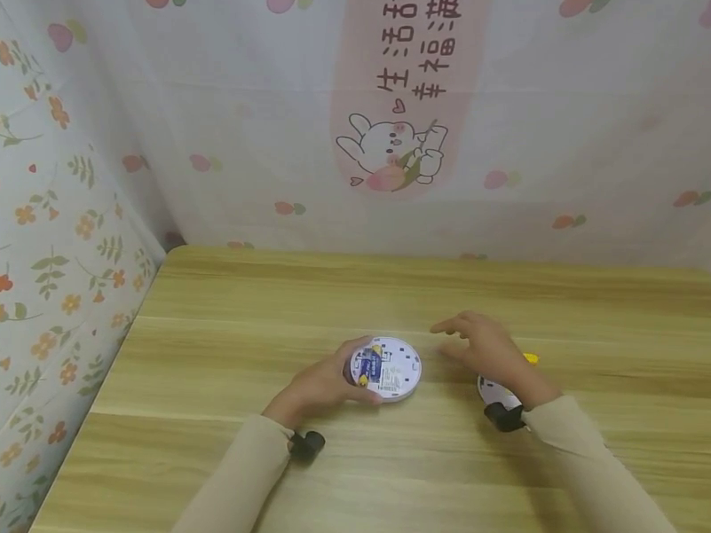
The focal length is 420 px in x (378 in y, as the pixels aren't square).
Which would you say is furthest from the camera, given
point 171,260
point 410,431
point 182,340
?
point 171,260

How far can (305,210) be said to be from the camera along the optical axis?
2.215 ft

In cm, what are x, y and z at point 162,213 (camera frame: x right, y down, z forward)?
(-36.5, -11.2, 77.1)

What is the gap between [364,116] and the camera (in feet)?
1.75

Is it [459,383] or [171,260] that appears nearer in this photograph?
[459,383]

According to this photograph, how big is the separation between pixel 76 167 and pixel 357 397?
473 millimetres

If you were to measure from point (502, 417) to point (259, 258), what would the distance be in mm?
482

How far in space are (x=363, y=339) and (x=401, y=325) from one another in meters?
0.08

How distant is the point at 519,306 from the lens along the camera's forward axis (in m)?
0.69

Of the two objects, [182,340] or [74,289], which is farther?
[182,340]

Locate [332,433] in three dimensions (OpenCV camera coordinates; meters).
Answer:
(-0.031, 0.245, 0.550)

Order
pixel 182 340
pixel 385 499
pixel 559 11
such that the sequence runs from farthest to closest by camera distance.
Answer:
pixel 182 340
pixel 385 499
pixel 559 11

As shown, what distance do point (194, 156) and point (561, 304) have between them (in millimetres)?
627

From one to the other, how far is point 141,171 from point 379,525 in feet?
2.16

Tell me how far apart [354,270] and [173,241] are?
0.38 m

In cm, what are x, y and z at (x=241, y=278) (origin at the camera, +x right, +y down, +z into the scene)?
(-19.9, 2.4, 71.9)

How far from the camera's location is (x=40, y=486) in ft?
1.66

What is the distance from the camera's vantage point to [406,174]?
600mm

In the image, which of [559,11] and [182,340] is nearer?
[559,11]

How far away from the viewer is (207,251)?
75.7 centimetres

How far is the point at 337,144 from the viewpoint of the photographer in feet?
1.85

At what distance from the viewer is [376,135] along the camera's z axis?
552 millimetres

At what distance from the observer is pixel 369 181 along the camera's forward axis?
0.61m
